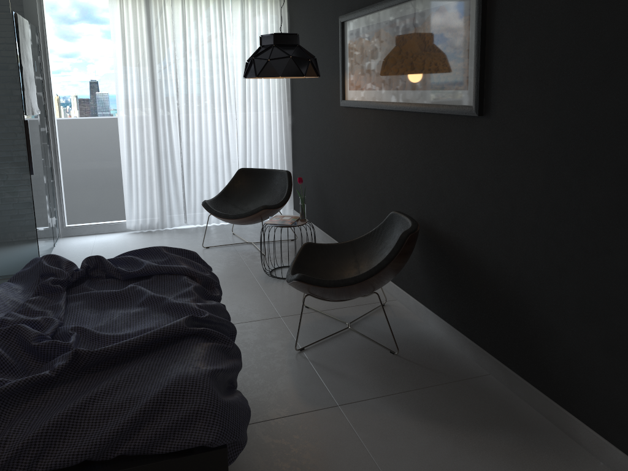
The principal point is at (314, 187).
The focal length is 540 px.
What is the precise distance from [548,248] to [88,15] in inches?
193

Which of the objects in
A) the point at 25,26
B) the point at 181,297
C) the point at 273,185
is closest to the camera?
the point at 181,297

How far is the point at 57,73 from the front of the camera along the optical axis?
5.42 meters

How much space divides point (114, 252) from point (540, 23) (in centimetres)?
416

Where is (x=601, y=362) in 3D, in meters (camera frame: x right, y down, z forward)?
(1.14, 0.69, 2.14)

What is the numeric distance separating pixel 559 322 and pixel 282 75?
7.95 feet

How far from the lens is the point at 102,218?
19.0 ft

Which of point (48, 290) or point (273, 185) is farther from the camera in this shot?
point (273, 185)

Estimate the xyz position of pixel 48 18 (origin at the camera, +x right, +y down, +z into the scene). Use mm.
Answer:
(-2600, -1657, 5311)

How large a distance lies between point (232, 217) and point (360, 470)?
9.85ft

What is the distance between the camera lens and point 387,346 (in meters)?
3.16

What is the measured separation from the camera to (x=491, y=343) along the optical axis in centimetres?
282

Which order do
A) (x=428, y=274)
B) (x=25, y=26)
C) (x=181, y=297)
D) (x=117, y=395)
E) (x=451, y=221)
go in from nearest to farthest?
(x=117, y=395)
(x=181, y=297)
(x=451, y=221)
(x=428, y=274)
(x=25, y=26)

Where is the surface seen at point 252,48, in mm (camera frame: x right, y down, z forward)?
(-668, -1507, 5871)

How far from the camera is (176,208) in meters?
5.87

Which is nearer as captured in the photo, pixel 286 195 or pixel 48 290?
pixel 48 290

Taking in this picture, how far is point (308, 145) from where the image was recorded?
5.58 metres

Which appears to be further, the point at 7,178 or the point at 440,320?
the point at 7,178

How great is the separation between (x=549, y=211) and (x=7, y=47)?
4.00 meters

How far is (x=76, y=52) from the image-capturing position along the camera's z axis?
544 cm

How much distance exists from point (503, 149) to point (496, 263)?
58cm

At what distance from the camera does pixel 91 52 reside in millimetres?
5480

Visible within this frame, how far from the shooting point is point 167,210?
5863 millimetres
